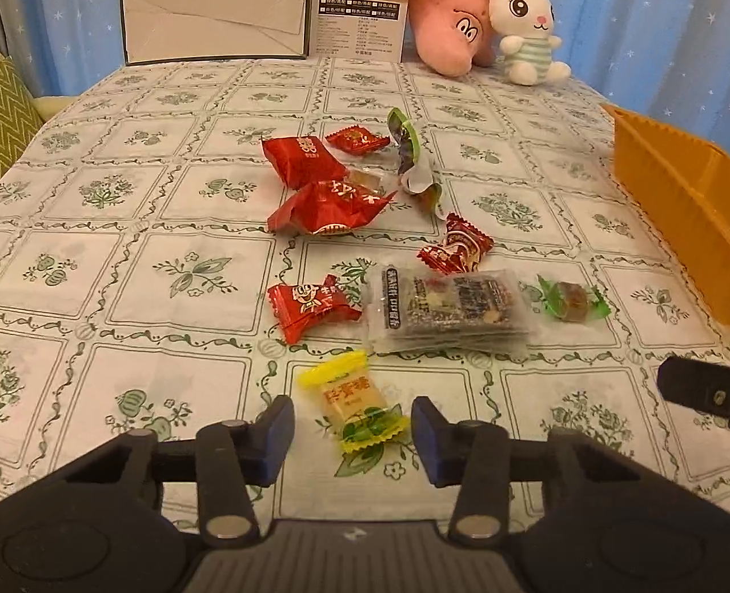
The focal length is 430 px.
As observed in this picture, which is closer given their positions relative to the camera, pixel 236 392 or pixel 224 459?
pixel 224 459

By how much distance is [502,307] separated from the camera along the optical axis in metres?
0.198

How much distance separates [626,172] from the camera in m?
0.348

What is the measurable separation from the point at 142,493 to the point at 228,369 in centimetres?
11.9

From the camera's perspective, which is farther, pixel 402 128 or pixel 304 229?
pixel 402 128

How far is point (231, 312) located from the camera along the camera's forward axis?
0.674ft

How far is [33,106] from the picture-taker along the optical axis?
831 mm

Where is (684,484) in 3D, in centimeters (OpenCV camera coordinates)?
(16.2, 9.4, 15.5)

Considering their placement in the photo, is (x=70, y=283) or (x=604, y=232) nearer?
(x=70, y=283)

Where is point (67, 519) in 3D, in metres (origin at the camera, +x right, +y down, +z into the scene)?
(-0.049, 0.037, 0.051)

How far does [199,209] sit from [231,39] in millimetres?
372

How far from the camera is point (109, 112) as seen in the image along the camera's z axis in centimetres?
36.0

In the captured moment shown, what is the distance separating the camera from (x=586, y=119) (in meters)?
0.478

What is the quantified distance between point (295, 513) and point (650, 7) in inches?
39.31

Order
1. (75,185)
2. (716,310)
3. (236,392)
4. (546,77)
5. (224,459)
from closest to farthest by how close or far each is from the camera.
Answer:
(224,459)
(236,392)
(716,310)
(75,185)
(546,77)

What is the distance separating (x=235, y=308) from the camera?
0.208 m

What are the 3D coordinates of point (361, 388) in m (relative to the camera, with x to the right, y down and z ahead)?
(-0.001, 0.038, 0.175)

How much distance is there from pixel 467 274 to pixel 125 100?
0.416 meters

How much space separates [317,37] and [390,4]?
11.1 centimetres

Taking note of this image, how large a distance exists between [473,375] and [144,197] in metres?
0.243

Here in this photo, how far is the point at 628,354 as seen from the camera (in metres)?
0.210

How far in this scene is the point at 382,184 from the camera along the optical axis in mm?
301

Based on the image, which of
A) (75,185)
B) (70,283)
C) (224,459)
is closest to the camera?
(224,459)
